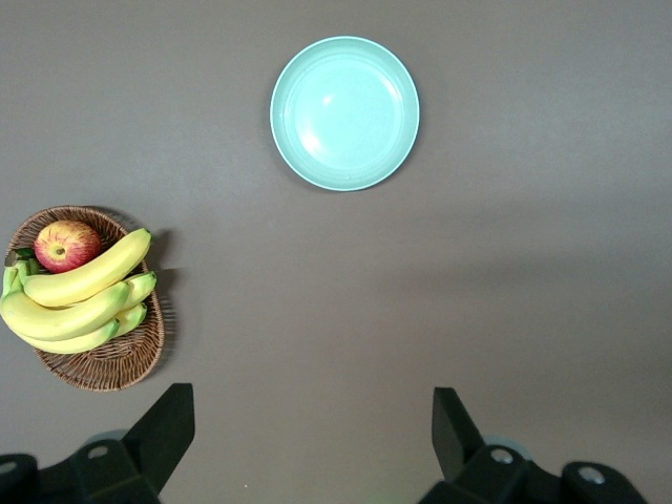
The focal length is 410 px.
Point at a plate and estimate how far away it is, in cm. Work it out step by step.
Location: (343, 102)
Edge pixels: (345, 36), (345, 190)
Apparent span = 190 − 36 = 154 px
Actual span ≈ 19.9 cm
Distance from the camera = focal length × actual span ÷ apparent span = 410 × 19.9 ÷ 154 = 53.0 cm
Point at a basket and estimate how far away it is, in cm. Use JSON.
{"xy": [118, 364], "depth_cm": 62.0}
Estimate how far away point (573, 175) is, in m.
0.578
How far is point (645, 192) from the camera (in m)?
0.581
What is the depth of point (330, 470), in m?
0.663
